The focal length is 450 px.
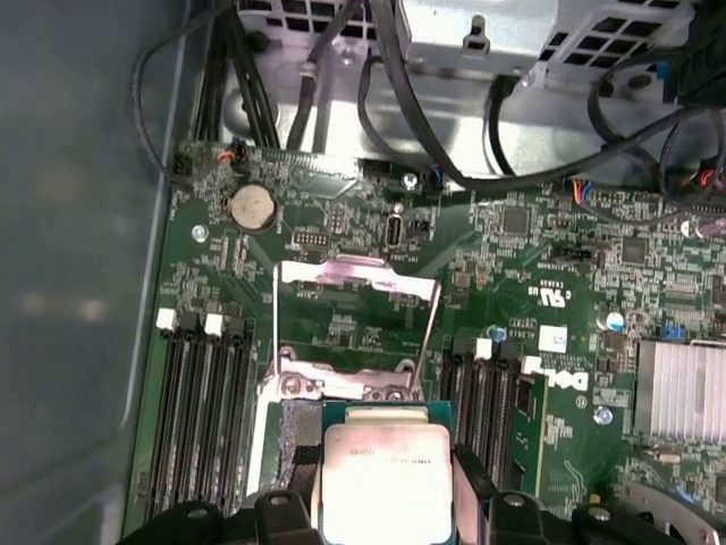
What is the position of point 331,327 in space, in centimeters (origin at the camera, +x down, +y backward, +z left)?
(2.3, -20.7, 1.3)

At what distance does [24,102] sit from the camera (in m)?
0.118

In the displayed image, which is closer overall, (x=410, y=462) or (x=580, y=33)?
(x=410, y=462)

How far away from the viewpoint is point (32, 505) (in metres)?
0.141

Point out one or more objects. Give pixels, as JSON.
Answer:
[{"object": "cpu cover", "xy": [340, 273]}]

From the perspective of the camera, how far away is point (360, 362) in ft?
0.677

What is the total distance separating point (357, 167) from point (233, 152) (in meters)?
0.057

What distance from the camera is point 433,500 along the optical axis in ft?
0.479

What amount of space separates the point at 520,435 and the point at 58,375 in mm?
178

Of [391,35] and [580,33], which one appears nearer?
[391,35]

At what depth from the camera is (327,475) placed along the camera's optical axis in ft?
0.488

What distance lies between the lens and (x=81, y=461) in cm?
16.5

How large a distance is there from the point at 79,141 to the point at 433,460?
0.155m

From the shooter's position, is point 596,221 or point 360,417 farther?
point 596,221

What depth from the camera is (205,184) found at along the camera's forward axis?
21.1cm

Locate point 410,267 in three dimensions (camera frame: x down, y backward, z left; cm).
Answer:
(-0.5, -21.0, -2.3)

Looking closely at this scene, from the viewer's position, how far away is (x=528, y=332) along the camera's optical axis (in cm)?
20.9

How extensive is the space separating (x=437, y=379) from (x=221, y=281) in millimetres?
109
